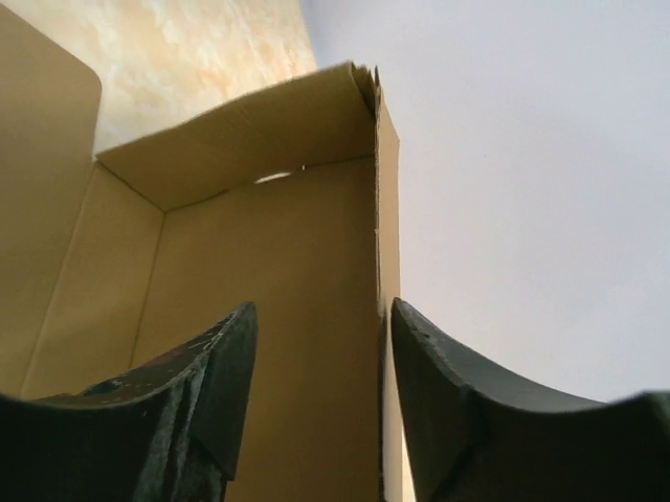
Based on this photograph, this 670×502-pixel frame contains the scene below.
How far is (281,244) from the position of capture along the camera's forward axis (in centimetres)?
23.1

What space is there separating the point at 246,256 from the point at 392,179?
0.10 meters

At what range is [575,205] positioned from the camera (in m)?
0.48

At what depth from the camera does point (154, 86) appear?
313 mm

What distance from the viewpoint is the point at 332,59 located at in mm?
557

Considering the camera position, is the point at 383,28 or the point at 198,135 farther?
the point at 383,28

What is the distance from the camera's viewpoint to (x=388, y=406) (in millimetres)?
145

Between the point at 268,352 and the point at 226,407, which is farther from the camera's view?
the point at 268,352

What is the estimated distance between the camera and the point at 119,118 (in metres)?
0.28

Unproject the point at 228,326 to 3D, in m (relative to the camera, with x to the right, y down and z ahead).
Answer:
(-0.029, 0.020, 0.114)

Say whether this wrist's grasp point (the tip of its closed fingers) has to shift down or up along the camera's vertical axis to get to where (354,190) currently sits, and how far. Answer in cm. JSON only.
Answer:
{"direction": "up", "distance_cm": 5.4}

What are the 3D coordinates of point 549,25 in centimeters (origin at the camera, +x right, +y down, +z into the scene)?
(23.4, -25.0, 44.3)

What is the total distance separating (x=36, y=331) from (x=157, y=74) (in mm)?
208

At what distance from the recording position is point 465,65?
490 mm

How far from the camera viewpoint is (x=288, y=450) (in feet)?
0.62

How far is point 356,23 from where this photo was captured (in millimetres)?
530

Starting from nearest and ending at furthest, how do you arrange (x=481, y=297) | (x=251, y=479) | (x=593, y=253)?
(x=251, y=479) → (x=593, y=253) → (x=481, y=297)

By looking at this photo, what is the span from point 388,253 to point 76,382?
195mm

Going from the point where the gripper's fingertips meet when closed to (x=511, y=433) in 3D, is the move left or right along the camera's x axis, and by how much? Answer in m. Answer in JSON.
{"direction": "right", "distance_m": 0.027}

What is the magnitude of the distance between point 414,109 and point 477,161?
0.11 metres

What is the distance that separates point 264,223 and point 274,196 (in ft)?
0.06

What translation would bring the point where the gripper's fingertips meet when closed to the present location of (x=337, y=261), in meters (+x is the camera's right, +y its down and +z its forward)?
(0.005, -0.016, 0.060)

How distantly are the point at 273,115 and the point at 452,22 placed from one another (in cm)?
38.1

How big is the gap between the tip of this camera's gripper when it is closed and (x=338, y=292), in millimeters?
54

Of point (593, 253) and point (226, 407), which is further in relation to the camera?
point (593, 253)

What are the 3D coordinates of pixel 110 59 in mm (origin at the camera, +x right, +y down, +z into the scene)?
(-157, -136, 283)

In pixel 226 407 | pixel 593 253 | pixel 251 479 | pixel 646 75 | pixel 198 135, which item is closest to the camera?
pixel 226 407
